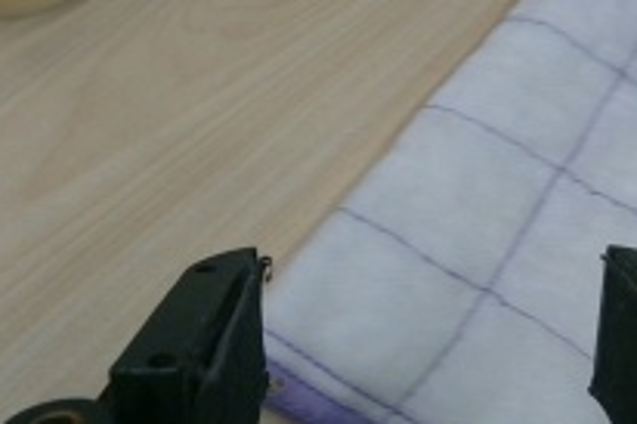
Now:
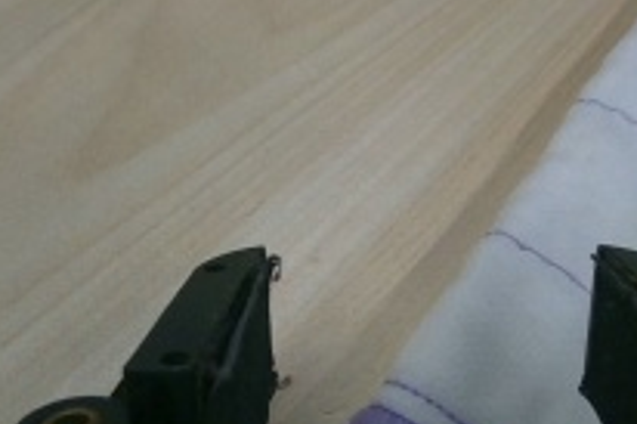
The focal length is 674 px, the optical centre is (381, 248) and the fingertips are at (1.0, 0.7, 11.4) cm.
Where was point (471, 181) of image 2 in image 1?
[341, 180]
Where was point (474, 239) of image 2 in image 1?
[324, 219]
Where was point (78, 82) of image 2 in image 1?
[30, 130]
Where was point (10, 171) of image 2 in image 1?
out of view
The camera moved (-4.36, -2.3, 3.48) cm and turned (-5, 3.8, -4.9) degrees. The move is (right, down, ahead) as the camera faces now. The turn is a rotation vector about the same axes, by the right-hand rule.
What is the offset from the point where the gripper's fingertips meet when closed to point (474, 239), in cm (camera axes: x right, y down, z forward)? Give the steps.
Match in image 1: (324, 219)
Lens distortion: small
With the camera's turn undone = (324, 219) rotated by (5, -3.8, 4.9) degrees = (283, 153)
Parallax in x = 283 - 474 = -191 px
Pixels from centre = 283 - 381 = -98 px
Depth = (focal length * move right - pixels from centre * move ahead) / parallax = (674 * (-4.36) - (-98) * 3.48) / (-191) = (-2938.64 - (-341.04)) / (-191) = -2597.6 / (-191) = 13.6 cm
Right of the camera = (x - centre x) * depth / focal length = (474 - 381) * 13.6 / 674 = 1.9 cm
Down from the camera = (y - centre y) * depth / focal length = (239 - 248) * 13.6 / 674 = -0.2 cm
From the fingertips = (right, down, depth) - fingertips = (1.9, -0.2, 13.6) - (1.0, 0.7, 11.4) = (0.9, -0.9, 2.2) cm
Is that point where the fingertips would close? no
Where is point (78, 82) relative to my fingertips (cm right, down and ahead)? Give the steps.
Match in image 1: (30, 130)
Lens distortion: small
With the camera's turn undone = (30, 130) rotated by (5, -3.8, 4.9) degrees = (-23, 29)
Parallax in x = -23 - 78 = -101 px
Pixels from centre = -23 - 381 = -404 px
Depth = (focal length * move right - pixels from centre * move ahead) / parallax = (674 * (-4.36) - (-404) * 3.48) / (-101) = (-2938.64 - (-1405.92)) / (-101) = -1532.72 / (-101) = 15.2 cm
Right of the camera = (x - centre x) * depth / focal length = (78 - 381) * 15.2 / 674 = -6.8 cm
Down from the camera = (y - centre y) * depth / focal length = (82 - 248) * 15.2 / 674 = -3.7 cm
From the fingertips = (right, down, depth) - fingertips = (-6.8, -3.7, 15.2) - (1.0, 0.7, 11.4) = (-7.8, -4.4, 3.8) cm
Is that point where the fingertips would close? no
